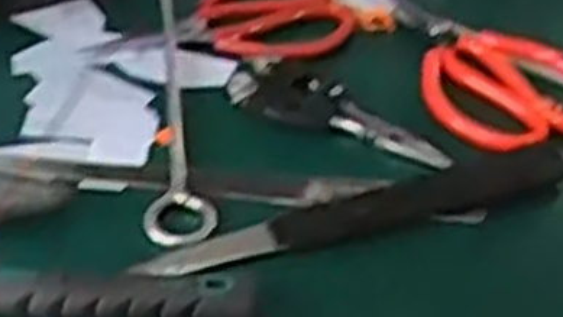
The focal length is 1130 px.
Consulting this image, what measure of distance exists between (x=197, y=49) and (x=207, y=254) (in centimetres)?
16.4

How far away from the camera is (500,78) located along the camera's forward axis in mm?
627

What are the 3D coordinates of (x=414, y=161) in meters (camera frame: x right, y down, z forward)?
(0.068, 0.001, 0.578)

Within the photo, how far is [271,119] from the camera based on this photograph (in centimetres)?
60.0

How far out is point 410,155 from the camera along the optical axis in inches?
22.87

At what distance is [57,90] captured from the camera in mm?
617

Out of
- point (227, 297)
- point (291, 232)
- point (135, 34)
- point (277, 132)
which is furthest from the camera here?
point (135, 34)

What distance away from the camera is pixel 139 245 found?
53.1 centimetres

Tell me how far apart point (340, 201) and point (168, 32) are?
163mm

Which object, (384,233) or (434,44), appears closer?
(384,233)

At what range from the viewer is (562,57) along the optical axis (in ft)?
2.049

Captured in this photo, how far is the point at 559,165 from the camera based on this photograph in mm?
575

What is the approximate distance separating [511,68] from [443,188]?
10.2cm

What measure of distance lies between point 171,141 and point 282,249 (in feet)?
0.317

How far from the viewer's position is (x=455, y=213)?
0.558 meters

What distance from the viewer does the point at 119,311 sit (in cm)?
48.6

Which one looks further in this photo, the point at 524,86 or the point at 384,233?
the point at 524,86

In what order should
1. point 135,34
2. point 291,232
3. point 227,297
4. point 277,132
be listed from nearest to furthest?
point 227,297
point 291,232
point 277,132
point 135,34

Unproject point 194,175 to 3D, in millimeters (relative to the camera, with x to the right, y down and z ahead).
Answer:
(-43, 9, 566)

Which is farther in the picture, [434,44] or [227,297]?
[434,44]

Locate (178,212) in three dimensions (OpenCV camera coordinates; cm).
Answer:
(-5.0, 2.6, 54.9)

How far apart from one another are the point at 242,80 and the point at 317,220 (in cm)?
11.2
